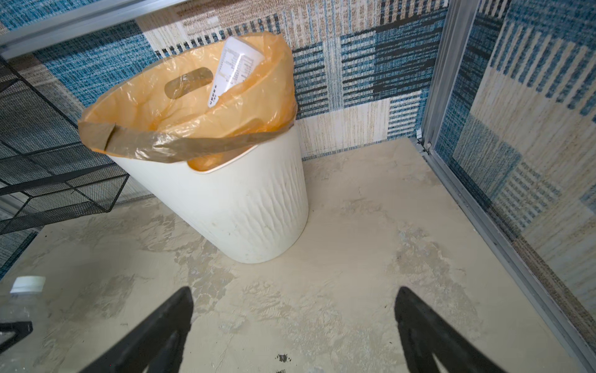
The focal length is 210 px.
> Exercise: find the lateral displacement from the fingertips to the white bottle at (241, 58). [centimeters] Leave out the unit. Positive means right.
-8.0
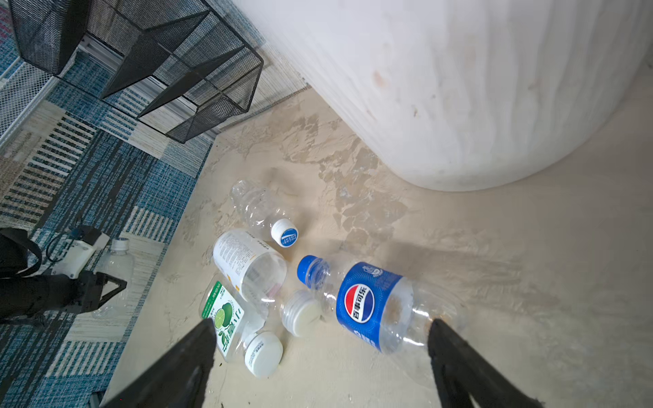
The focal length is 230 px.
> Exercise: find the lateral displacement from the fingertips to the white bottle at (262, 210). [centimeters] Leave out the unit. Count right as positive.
-8.7
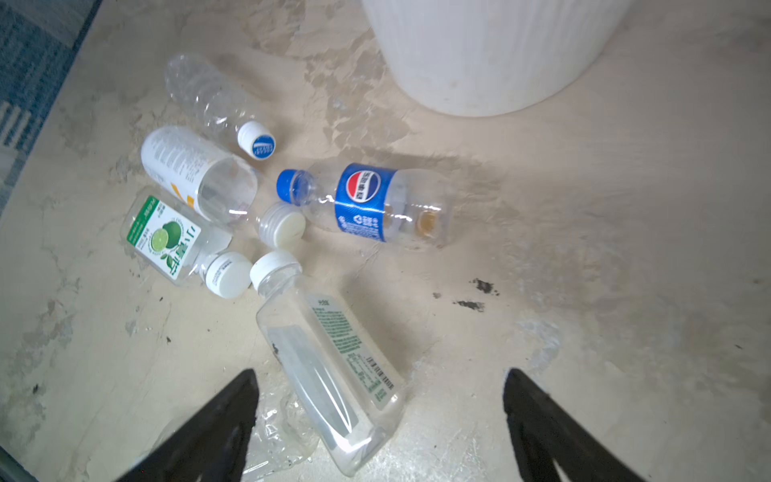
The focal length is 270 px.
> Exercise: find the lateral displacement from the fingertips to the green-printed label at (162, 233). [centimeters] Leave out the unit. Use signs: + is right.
-23.0
